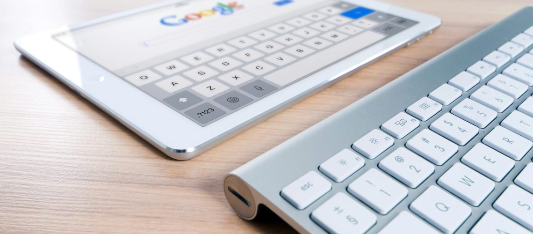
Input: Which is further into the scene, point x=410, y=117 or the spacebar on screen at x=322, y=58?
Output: The spacebar on screen at x=322, y=58 is deeper.
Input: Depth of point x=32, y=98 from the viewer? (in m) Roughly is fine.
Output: Its depth is about 0.27 metres.
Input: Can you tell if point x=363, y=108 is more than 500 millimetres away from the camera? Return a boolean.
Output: false
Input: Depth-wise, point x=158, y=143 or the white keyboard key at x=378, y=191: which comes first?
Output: Closer: the white keyboard key at x=378, y=191
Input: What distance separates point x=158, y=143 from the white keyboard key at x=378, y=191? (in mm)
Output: Roughly 89 millimetres in a straight line.
